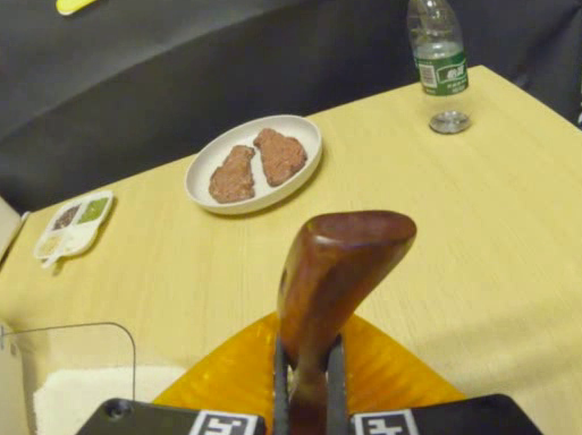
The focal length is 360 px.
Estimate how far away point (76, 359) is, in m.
0.306
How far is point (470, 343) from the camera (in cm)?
22.1
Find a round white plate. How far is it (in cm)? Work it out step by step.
Pixel: (292, 126)
Edge pixels: (190, 195), (320, 136)
Size in pixels = √((320 − 190)² + (195 − 136)²) = 143 px
Real size ≈ 20.7 cm
Depth = focal length × real size ÷ size in pixels = 360 × 20.7 ÷ 143 = 52.1 cm
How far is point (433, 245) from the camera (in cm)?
31.2
